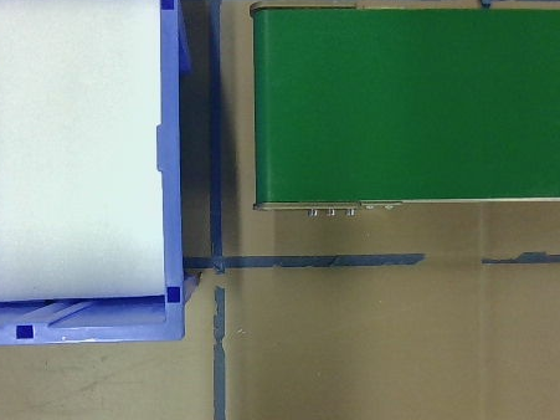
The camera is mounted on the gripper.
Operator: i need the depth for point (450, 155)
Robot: 17.8 inches
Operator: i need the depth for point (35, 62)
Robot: 18.5 inches
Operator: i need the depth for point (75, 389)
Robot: 19.1 inches
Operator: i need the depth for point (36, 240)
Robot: 17.9 inches
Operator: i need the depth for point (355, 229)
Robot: 20.2 inches
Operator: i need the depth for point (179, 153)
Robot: 14.6 inches
